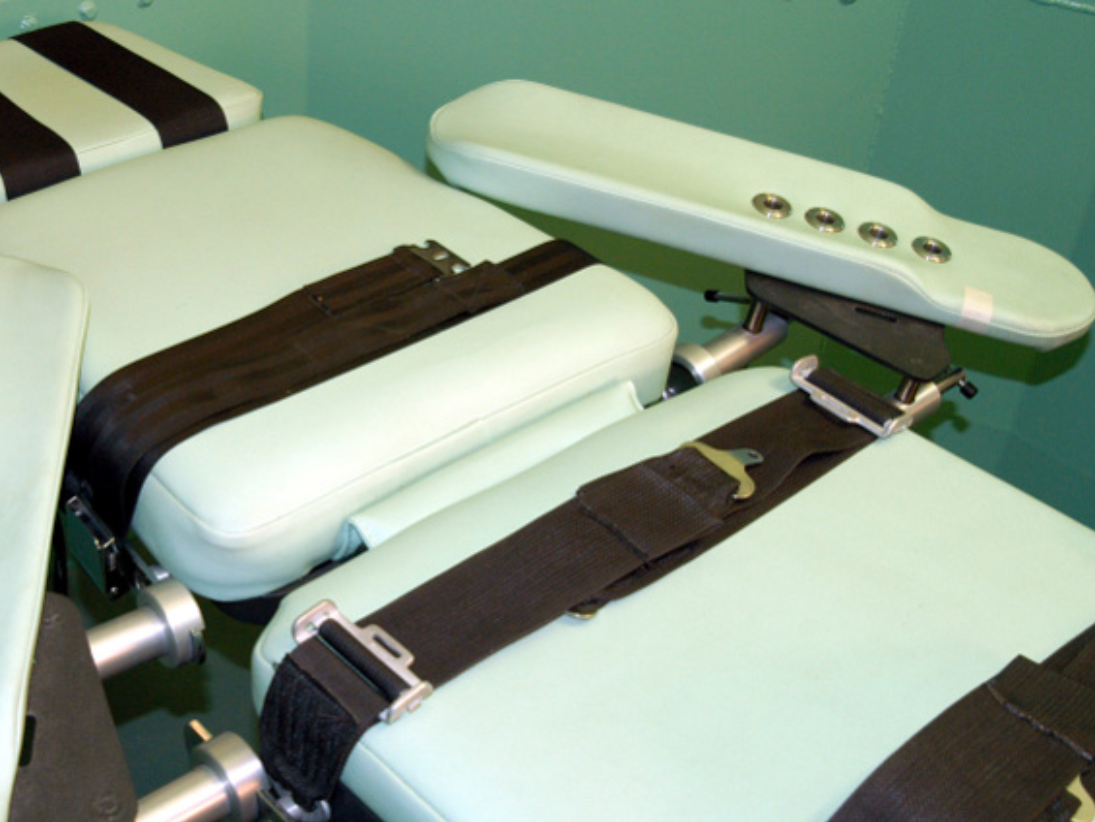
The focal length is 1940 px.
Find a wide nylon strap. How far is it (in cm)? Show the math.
Location: (541, 580)
Opposite edges: (262, 743), (826, 417)
Size in the image = √((826 - 262)² + (743 - 417)²) = 651 px
Actual size ≈ 45.2 cm
Distance from the camera = focal length · actual size / size in the image = 1940 · 45.2 / 651 = 134.7 cm
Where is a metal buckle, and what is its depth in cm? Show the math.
Location: (375, 648)
Opposite edges: (312, 607), (425, 698)
Size in the image = √((425 - 312)² + (698 - 607)²) = 145 px
Actual size ≈ 9.7 cm
Distance from the camera = focal length · actual size / size in the image = 1940 · 9.7 / 145 = 129.8 cm
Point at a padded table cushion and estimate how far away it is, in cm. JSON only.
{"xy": [266, 252], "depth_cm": 162.5}
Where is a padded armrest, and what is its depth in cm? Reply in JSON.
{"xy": [731, 221], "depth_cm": 158.2}
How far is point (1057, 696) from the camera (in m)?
1.281
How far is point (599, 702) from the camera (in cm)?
128.1
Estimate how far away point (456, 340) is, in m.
1.528
